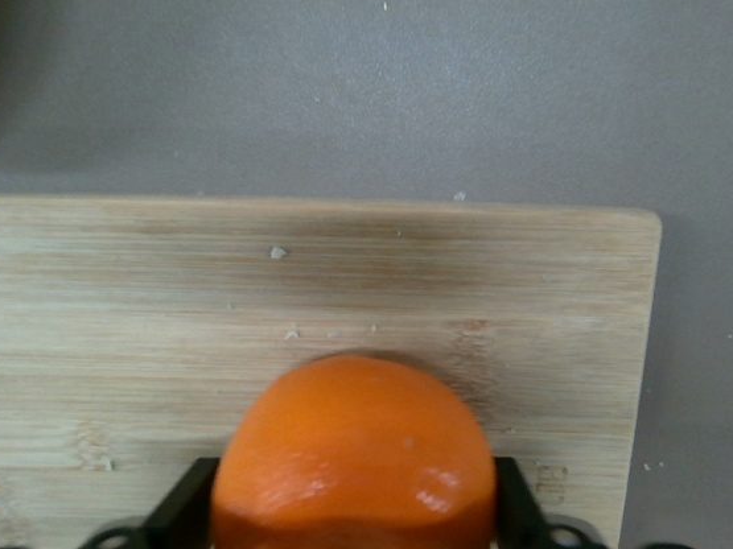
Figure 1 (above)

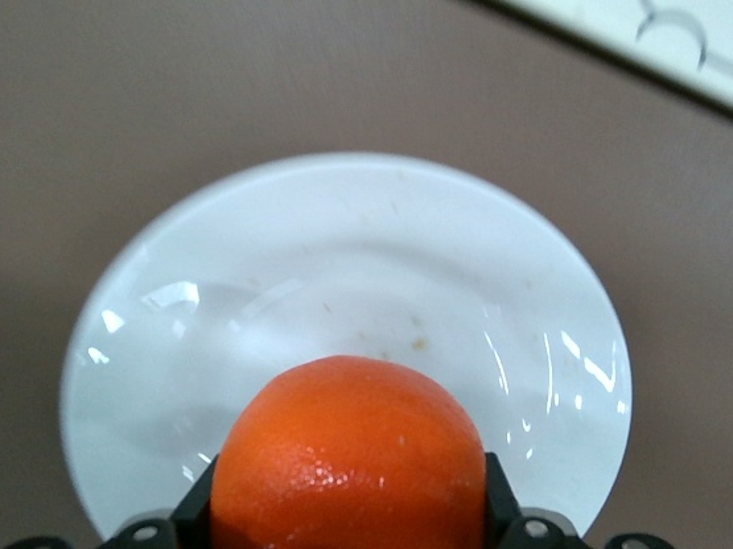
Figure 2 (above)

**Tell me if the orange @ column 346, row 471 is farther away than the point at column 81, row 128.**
No.

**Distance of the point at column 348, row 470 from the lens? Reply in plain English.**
11.6 cm from the camera.

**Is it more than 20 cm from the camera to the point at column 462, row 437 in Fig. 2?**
No.

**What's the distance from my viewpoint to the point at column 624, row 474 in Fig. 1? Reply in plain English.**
16.6 cm.

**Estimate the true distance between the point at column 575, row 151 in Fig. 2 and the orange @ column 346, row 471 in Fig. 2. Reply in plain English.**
approx 16.4 cm

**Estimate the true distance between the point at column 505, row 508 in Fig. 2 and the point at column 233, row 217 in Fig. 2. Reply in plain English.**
That's roughly 13.2 cm.

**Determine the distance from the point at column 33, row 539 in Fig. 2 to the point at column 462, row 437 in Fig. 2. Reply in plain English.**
They're about 9.7 cm apart.

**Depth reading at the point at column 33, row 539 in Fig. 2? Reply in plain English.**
It's roughly 10.7 cm from the lens.

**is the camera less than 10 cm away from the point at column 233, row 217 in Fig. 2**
No.

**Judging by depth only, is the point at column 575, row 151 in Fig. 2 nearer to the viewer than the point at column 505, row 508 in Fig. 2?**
No.

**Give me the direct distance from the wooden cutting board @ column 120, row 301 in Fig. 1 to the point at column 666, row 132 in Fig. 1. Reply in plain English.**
~18.0 cm

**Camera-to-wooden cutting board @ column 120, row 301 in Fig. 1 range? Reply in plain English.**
It's 16.2 cm away.

